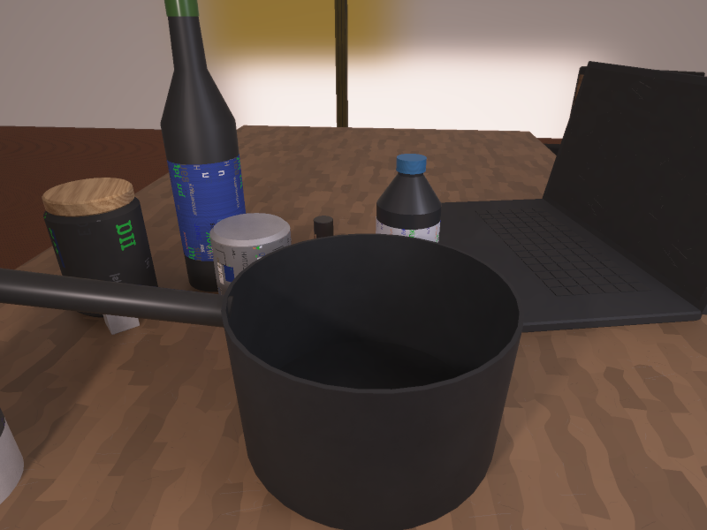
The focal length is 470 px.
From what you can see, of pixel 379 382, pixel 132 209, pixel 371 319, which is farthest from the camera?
pixel 132 209

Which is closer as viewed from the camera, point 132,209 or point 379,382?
point 379,382

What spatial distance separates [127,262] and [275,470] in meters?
0.295

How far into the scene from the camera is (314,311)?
0.428 meters

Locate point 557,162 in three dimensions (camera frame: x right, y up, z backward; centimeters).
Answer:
(33.2, 16.8, -76.9)

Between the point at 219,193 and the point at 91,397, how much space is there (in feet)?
0.751

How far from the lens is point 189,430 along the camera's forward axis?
36.3cm

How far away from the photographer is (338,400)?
0.240m

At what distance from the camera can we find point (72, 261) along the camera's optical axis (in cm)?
46.6

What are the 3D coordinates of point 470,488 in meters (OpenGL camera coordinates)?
(0.076, -0.146, -0.308)

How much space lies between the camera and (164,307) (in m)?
0.306

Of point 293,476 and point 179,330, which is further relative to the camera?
point 179,330

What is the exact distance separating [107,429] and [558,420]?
351 millimetres

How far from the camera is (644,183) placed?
581mm

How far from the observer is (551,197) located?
2.544 feet

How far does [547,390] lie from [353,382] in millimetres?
166

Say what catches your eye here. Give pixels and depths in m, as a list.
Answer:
- bottle [198,146]: 0.473 m
- jar [99,231]: 0.456 m
- laptop [607,209]: 0.642 m
- pot [346,340]: 0.456 m

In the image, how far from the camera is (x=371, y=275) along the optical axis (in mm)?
427
